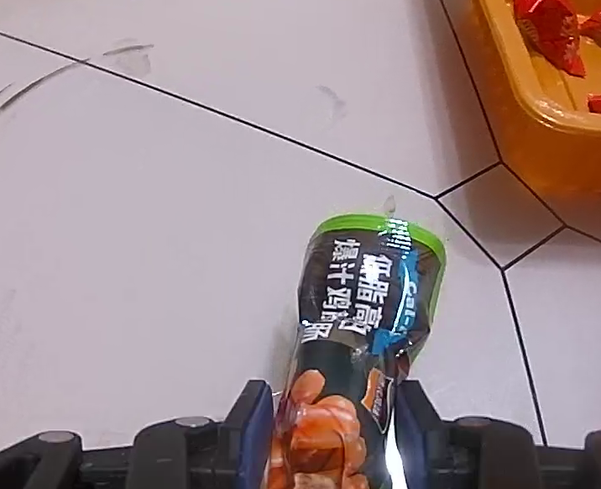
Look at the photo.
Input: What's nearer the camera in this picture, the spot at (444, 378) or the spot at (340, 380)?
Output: spot at (340, 380)
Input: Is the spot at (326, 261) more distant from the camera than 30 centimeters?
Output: no
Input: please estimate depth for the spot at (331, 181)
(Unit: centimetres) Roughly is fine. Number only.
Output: 28
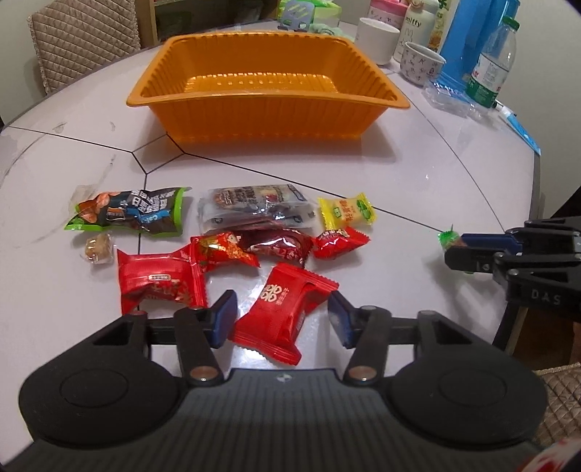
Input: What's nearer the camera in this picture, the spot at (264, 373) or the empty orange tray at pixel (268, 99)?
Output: spot at (264, 373)
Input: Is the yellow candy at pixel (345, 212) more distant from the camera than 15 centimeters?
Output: yes
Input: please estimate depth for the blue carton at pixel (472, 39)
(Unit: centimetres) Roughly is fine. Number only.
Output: 33
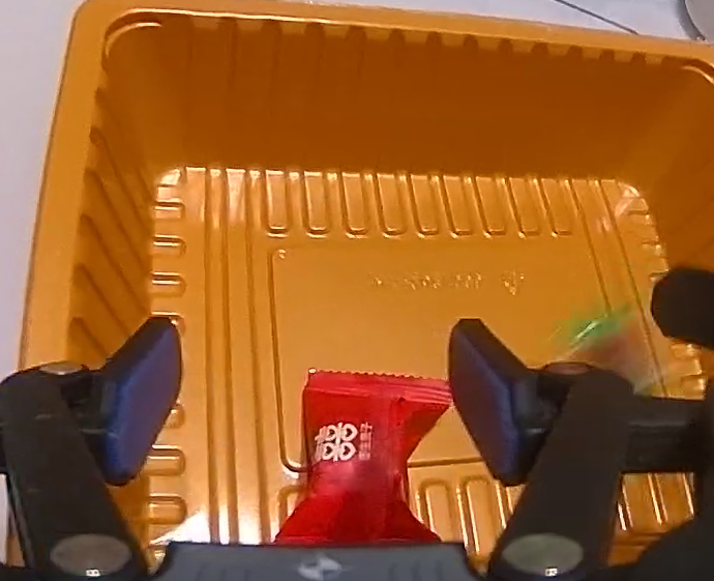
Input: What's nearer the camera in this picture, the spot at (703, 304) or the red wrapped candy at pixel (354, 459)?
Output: spot at (703, 304)
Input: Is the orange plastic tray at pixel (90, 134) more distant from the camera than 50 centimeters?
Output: no
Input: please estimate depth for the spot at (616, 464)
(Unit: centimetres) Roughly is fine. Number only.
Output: 8
